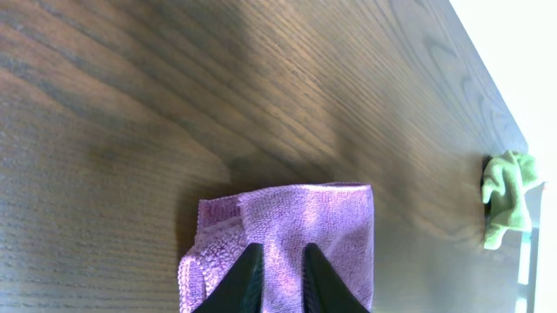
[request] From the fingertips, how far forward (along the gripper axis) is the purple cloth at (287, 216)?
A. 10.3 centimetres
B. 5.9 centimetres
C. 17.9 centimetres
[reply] B
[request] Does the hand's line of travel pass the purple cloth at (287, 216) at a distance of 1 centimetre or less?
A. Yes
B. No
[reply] B
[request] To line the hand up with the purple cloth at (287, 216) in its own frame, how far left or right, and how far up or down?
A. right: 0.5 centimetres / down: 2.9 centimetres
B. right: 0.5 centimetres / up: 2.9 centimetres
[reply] A
